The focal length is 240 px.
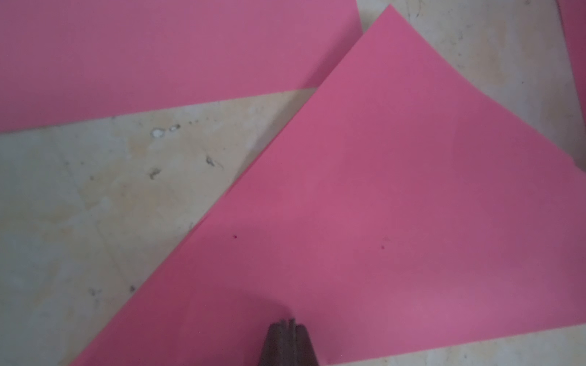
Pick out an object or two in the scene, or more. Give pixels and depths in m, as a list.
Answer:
- triangle (394, 188): 0.106 m
- flat pink square sheet (130, 37): 0.081 m

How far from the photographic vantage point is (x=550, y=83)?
135 millimetres

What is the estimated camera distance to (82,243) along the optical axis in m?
0.075

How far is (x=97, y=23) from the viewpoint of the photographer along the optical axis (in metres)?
0.079

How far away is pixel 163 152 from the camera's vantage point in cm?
8.3

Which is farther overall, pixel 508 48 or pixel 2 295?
pixel 508 48

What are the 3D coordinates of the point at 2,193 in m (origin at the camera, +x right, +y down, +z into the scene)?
(-0.090, 0.003, 0.070)

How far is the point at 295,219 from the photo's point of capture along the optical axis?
94 mm

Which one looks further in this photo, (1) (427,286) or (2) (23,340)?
(1) (427,286)

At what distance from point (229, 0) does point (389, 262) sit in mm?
115

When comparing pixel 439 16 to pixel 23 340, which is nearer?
pixel 23 340

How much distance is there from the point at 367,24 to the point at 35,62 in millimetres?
122

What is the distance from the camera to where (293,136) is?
0.311 feet

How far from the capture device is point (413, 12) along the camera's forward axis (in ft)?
0.376

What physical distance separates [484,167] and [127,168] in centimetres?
14.7

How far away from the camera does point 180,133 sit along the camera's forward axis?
8.5cm

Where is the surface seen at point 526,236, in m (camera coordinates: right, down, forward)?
(0.108, 0.023, 0.120)

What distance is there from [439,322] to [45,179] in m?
0.158
